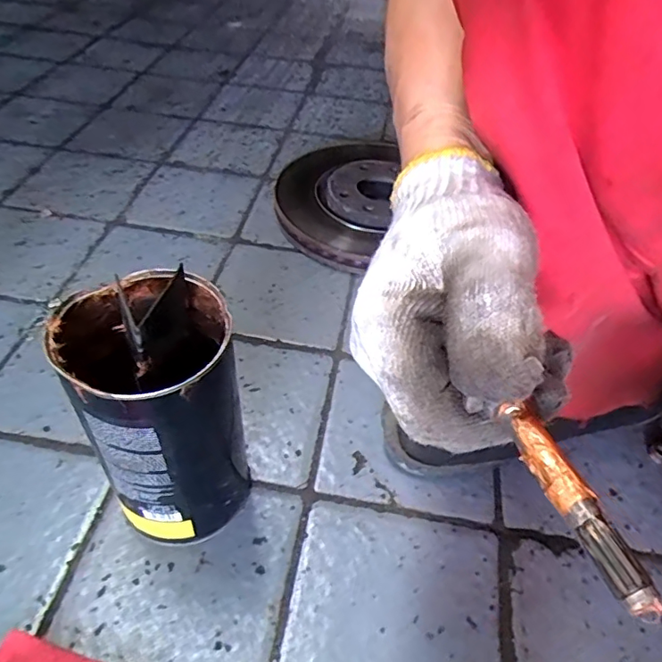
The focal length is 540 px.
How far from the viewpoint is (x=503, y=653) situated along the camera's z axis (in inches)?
14.19

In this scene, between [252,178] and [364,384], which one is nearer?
[364,384]

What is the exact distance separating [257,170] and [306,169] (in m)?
0.080

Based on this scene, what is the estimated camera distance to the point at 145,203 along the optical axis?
0.706m

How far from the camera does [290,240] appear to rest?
0.663 m

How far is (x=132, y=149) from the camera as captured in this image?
804mm

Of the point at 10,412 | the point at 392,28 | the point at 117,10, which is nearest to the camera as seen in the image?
the point at 392,28

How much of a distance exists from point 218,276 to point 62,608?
1.180 ft

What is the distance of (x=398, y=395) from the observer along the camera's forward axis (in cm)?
19.5

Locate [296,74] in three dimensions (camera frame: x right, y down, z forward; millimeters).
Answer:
(-67, -498, 1041)

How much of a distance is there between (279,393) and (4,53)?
37.64 inches

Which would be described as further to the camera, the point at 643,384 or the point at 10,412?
the point at 10,412

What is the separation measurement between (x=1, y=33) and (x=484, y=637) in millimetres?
1327

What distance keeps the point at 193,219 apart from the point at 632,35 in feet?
1.893

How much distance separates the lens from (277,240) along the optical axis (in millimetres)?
667

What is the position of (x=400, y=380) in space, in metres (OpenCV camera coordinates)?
(0.025, 0.018, 0.194)

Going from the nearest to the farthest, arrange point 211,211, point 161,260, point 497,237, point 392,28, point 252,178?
point 497,237
point 392,28
point 161,260
point 211,211
point 252,178

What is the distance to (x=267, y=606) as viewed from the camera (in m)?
0.372

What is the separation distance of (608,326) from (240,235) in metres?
0.461

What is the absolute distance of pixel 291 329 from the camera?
565 millimetres

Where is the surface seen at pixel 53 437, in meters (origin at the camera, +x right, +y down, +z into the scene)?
(-0.234, 0.090, 0.453)

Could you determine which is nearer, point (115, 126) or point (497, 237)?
point (497, 237)

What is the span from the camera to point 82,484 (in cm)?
42.4
